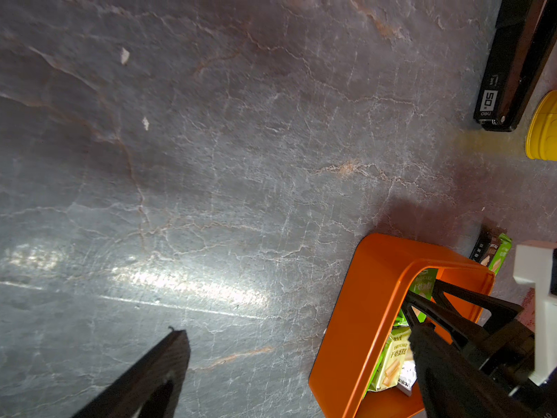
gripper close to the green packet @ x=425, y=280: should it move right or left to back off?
left
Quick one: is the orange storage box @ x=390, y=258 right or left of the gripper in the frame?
right
